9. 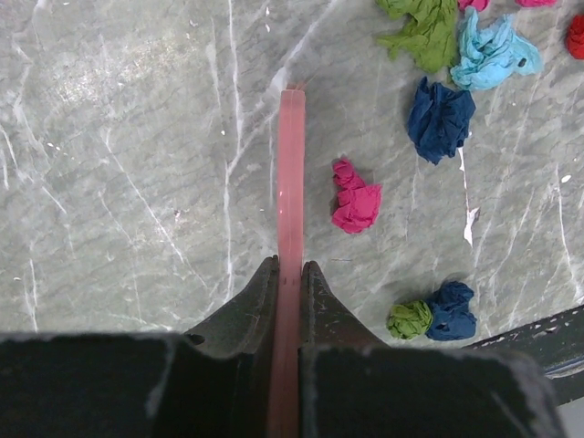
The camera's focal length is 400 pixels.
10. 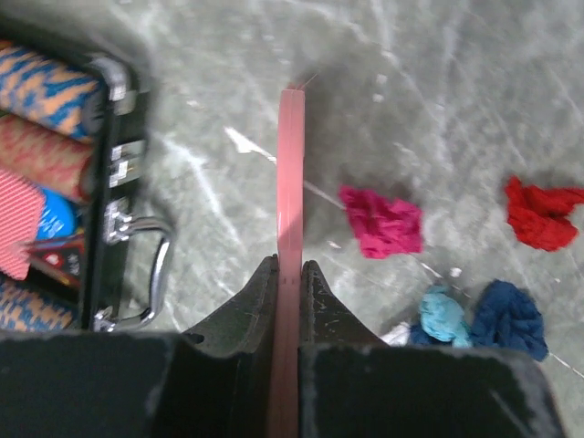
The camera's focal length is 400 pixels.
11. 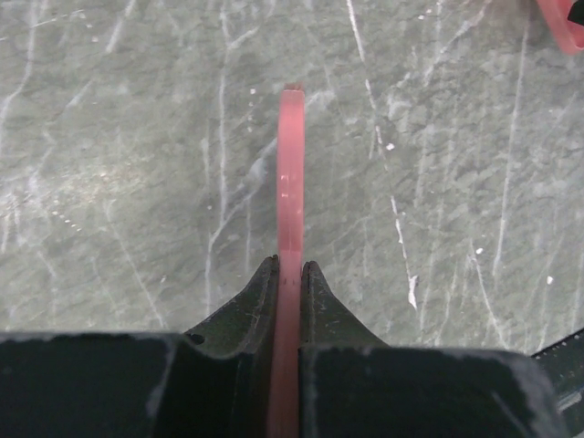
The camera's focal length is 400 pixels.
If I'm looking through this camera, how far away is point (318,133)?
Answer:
roughly 32.5 centimeters
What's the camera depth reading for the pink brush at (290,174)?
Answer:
roughly 14.3 centimeters
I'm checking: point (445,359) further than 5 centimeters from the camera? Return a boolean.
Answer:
false
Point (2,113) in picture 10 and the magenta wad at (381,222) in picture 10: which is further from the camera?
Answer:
point (2,113) in picture 10
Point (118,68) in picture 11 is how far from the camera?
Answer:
roughly 27.8 centimeters
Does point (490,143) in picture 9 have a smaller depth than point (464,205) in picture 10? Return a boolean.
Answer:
false
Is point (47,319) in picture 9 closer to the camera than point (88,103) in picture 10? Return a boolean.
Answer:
false
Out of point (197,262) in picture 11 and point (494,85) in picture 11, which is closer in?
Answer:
point (197,262) in picture 11
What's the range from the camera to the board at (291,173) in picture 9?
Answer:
roughly 14.7 centimeters
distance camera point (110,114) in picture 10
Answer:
roughly 23.8 centimeters
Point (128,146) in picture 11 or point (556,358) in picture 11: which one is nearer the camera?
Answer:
point (128,146) in picture 11
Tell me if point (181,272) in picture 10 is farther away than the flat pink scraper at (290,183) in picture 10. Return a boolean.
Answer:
true
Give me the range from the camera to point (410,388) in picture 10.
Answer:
roughly 3.2 centimeters
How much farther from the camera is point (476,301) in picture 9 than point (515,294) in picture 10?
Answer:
9.0 centimeters
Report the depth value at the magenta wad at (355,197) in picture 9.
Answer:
roughly 25.9 centimeters
